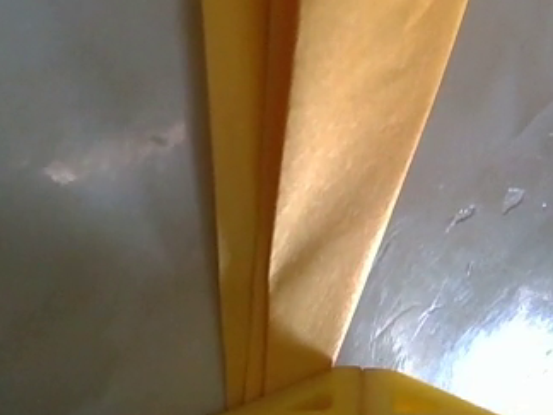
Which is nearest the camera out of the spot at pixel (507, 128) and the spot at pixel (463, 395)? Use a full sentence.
Out of the spot at pixel (507, 128) and the spot at pixel (463, 395), closest to the camera is the spot at pixel (507, 128).

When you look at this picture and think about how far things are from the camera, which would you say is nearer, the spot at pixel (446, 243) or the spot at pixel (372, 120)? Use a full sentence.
In the depth comparison of the spot at pixel (446, 243) and the spot at pixel (372, 120), the closer one is the spot at pixel (372, 120).

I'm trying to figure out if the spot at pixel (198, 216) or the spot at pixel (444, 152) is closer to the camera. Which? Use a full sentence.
In the depth comparison of the spot at pixel (198, 216) and the spot at pixel (444, 152), the closer one is the spot at pixel (198, 216).

